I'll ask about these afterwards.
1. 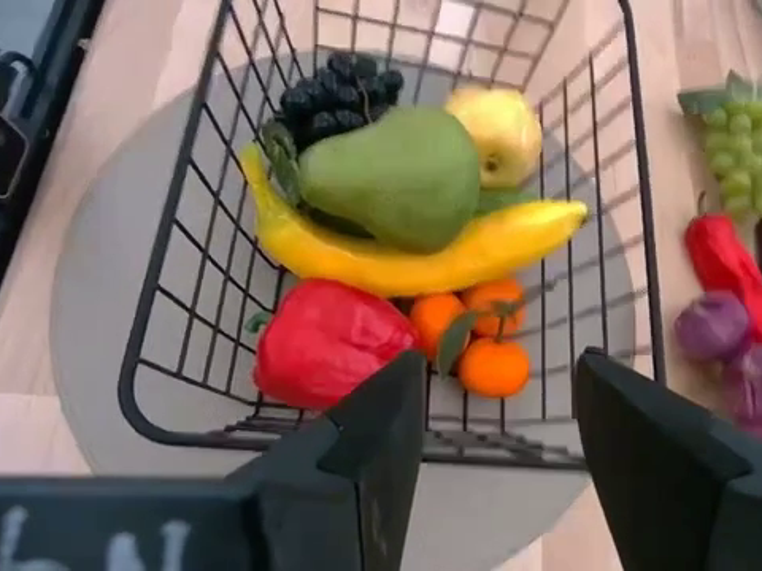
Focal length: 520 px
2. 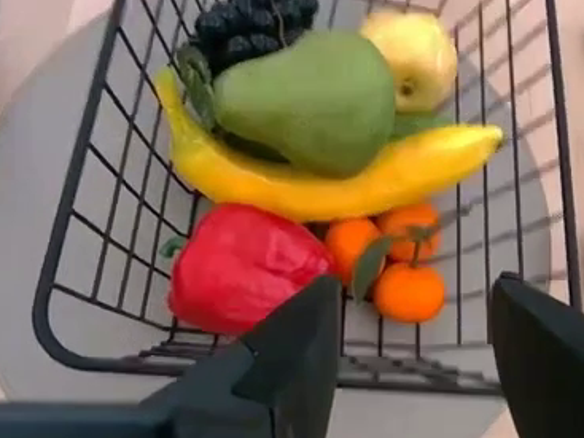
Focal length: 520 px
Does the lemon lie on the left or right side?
right
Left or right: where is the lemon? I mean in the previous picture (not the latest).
right
